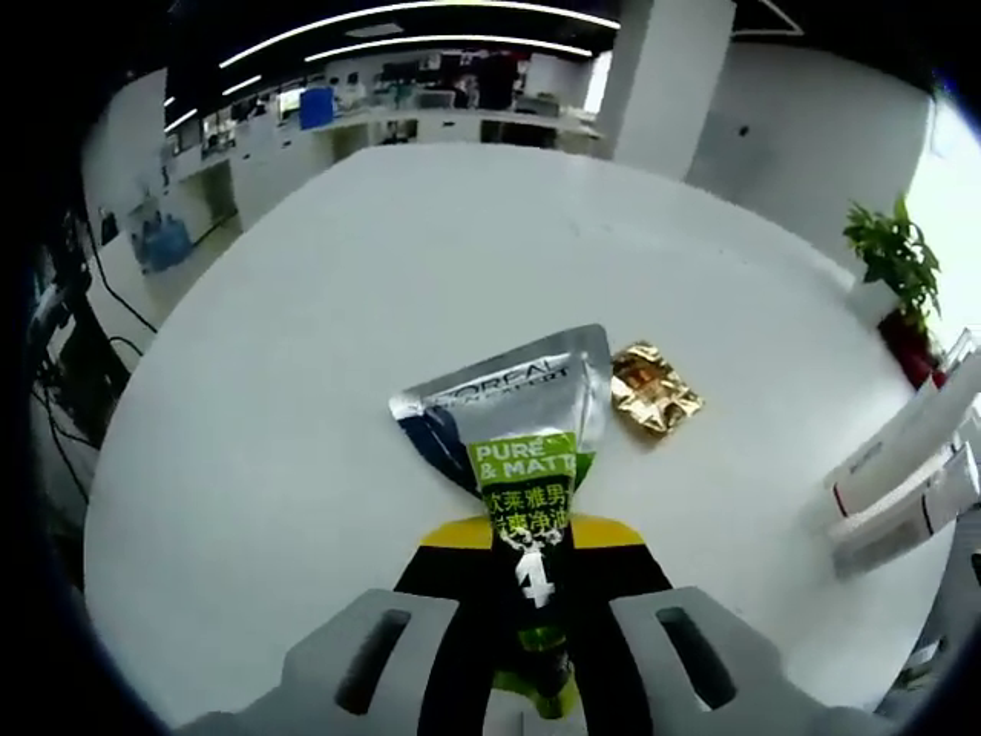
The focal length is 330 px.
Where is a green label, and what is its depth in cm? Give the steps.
Pixel: (537, 456)
Endpoints: (472, 464), (574, 454)
Apparent size = sqrt((574 - 472)^2 + (464 - 454)^2) = 102 px
Actual size: about 3.5 cm
Distance = focal length * actual size / apparent size = 330 * 3.5 / 102 = 11.3 cm
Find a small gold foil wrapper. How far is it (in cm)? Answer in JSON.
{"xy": [652, 394], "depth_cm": 18.3}
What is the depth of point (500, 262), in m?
0.26
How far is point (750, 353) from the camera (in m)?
0.23
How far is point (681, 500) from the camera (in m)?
0.14
